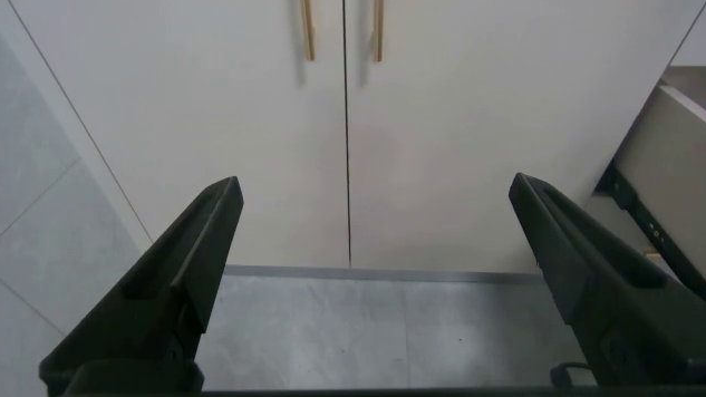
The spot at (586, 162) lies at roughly 22in from the camera.
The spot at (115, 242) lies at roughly 26in from the camera.
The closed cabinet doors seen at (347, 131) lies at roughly 21in from the camera.
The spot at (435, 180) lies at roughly 23in from the camera.
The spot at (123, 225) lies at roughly 27in from the camera.
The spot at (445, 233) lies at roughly 26in from the camera.
